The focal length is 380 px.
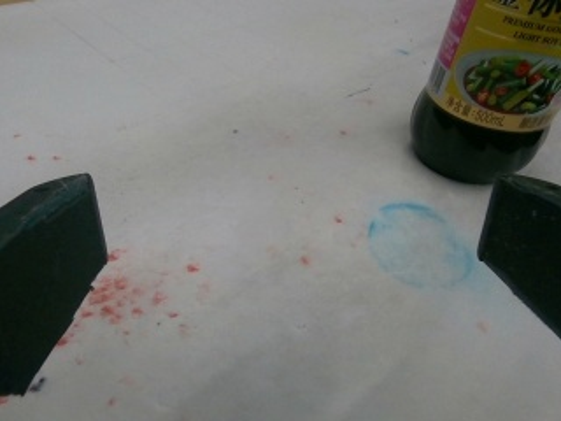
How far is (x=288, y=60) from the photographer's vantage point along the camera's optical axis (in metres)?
0.29

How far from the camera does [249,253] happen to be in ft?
0.52

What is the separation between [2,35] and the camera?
293 mm

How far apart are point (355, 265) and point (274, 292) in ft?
0.12

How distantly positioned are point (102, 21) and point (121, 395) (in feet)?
1.06

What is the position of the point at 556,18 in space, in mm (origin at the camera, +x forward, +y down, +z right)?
(140, -71, 101)

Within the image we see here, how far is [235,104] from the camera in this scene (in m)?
0.24

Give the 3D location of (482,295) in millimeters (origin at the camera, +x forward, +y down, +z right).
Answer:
(150, 34, 80)

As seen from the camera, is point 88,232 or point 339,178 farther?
point 339,178

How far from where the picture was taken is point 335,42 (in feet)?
1.07

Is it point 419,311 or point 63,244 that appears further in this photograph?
point 419,311

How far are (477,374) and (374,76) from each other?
0.724ft

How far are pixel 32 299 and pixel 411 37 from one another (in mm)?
370

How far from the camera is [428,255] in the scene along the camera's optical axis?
0.537ft

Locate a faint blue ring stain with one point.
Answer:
[421,242]

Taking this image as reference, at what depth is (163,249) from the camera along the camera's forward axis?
155 mm

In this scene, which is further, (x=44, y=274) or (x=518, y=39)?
(x=518, y=39)

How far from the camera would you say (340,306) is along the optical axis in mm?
143
